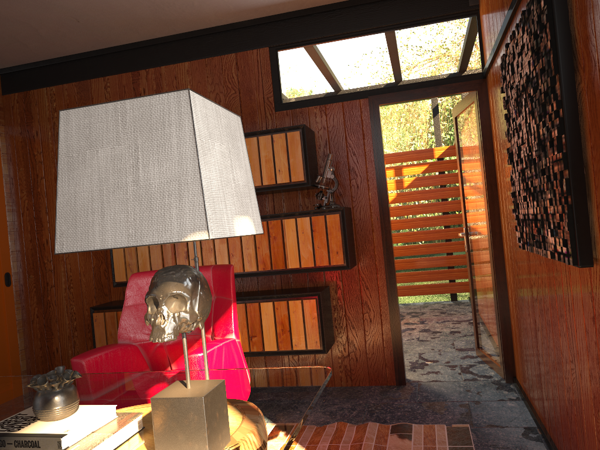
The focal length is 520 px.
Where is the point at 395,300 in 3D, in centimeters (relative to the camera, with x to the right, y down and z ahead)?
(63, 50, 343)

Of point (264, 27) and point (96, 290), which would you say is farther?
point (96, 290)

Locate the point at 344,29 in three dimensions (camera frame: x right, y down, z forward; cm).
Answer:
(30, -131, 348)

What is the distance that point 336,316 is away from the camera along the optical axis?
3531 mm

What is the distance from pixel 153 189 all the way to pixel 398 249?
232 inches

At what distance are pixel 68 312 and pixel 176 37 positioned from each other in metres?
2.24

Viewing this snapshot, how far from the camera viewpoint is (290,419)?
127cm

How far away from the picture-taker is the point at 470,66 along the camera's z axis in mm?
3328

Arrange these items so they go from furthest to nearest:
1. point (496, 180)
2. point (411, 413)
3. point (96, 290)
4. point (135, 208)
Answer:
1. point (96, 290)
2. point (496, 180)
3. point (411, 413)
4. point (135, 208)

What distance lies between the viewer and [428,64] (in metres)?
3.39

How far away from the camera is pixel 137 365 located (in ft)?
8.02

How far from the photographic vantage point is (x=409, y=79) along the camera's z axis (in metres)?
3.42

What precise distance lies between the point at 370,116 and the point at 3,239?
2.93 meters

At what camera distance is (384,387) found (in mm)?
3425

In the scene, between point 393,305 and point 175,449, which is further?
point 393,305

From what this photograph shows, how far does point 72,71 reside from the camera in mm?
3969

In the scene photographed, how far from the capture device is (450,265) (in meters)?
6.48

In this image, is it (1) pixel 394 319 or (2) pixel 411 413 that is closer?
(2) pixel 411 413

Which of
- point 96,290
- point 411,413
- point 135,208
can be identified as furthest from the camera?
point 96,290

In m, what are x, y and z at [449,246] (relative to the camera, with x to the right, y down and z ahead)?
(1.87, 0.27, 6.47)

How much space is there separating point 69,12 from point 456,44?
2451 mm

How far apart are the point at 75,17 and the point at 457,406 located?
334cm

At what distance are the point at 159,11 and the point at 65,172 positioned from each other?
8.95 ft
